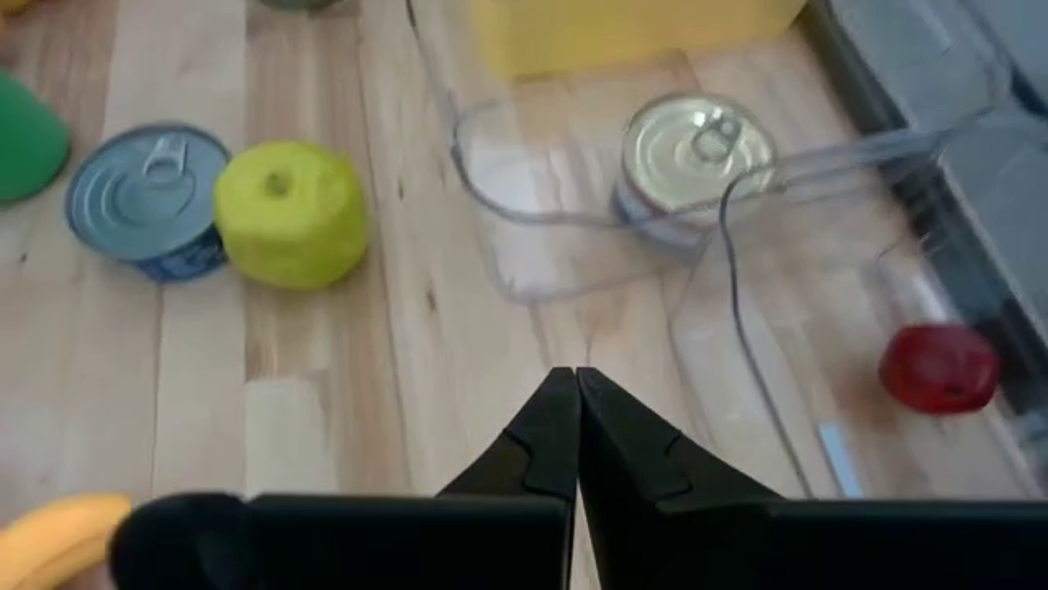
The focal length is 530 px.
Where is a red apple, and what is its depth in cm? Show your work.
Position in the image: (940, 363)
Edge pixels: (939, 325), (939, 413)
Span in pixels = 413 - 325 = 88 px
Actual span ≈ 4.3 cm
Distance from the camera = focal length × actual span / span in pixels = 530 × 4.3 / 88 = 25.9 cm
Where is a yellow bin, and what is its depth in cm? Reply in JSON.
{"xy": [541, 35], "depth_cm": 33.3}
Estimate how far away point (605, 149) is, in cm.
34.7
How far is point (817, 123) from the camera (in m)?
0.36
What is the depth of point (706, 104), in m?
0.30
